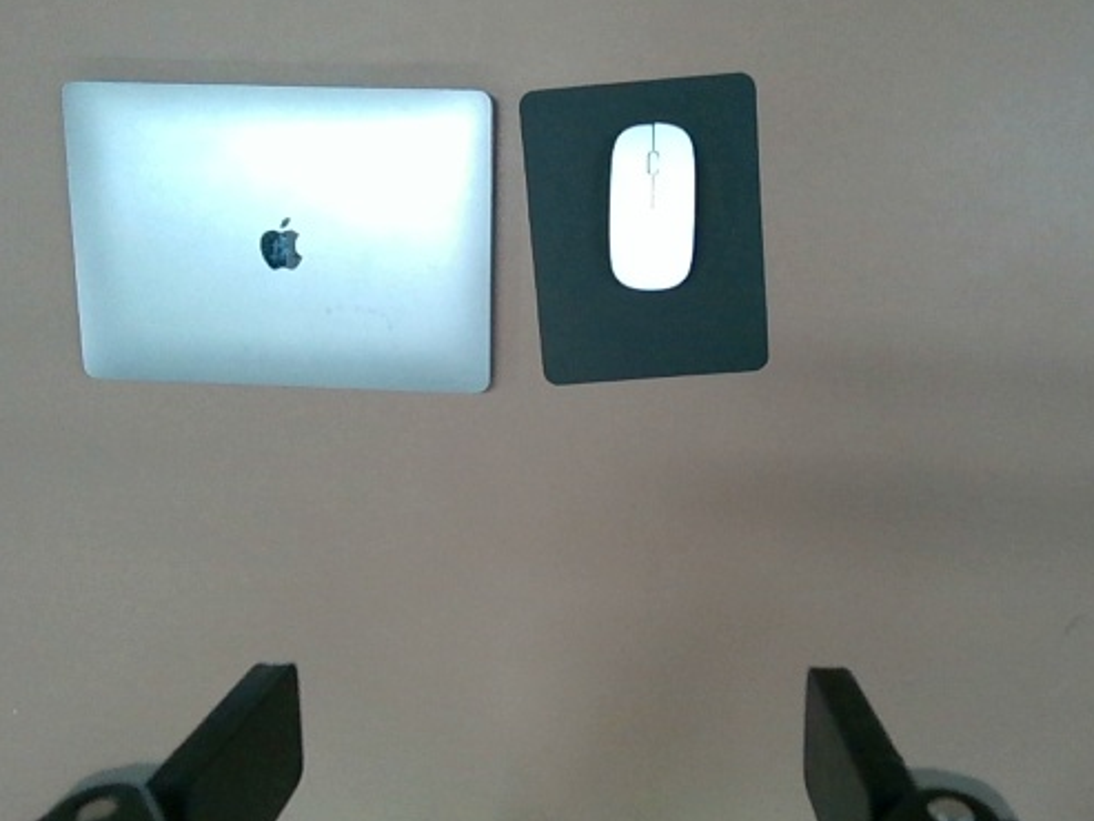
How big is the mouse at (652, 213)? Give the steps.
Physical size: about 11.4 cm
Edge pixels: (652, 123), (652, 289)
Size in pixels = 289 - 123 = 166 px
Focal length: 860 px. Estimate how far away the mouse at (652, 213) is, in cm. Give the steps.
Distance from the camera = focal length * physical size / size in pixels = 860 * 11.4 / 166 = 59.1 cm
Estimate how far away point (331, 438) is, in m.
0.646
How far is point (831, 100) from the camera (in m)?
0.594
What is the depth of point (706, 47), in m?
0.590
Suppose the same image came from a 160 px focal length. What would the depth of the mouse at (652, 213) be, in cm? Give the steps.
Distance from the camera = focal length * physical size / size in pixels = 160 * 11.4 / 166 = 11.0 cm
